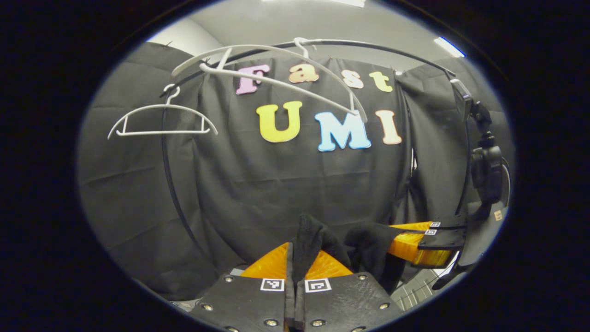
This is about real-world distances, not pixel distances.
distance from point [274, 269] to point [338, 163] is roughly 34.0 inches
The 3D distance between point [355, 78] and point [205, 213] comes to 65.3 inches.
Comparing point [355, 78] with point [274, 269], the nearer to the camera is point [274, 269].
